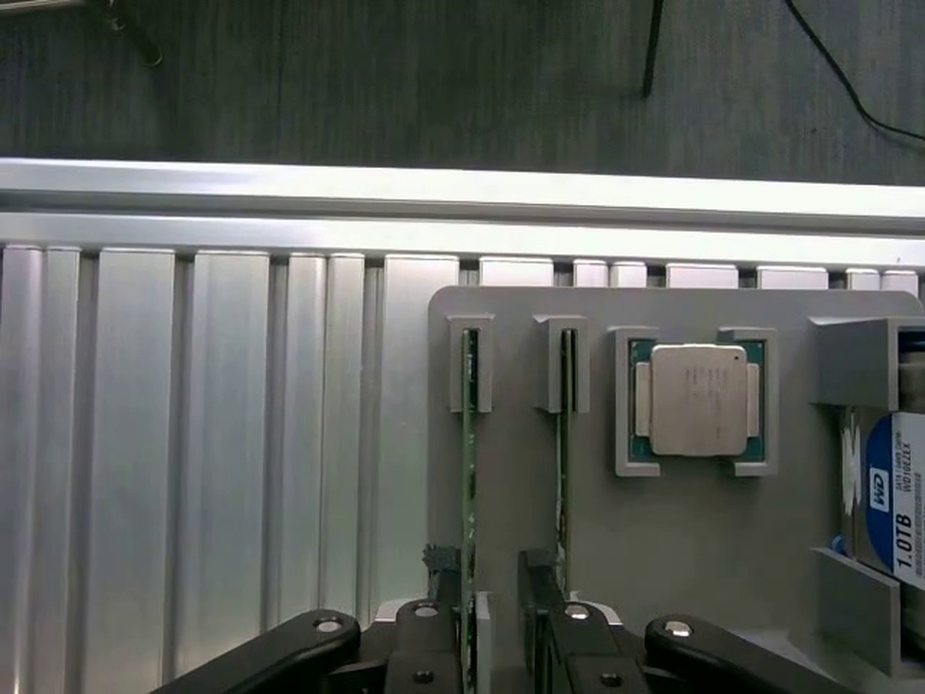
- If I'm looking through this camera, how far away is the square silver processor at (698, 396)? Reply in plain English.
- The camera is separated from the square silver processor at (698, 396) by 21.9 cm.
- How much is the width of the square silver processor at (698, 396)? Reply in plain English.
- The estimated width of the square silver processor at (698, 396) is 3.8 cm.
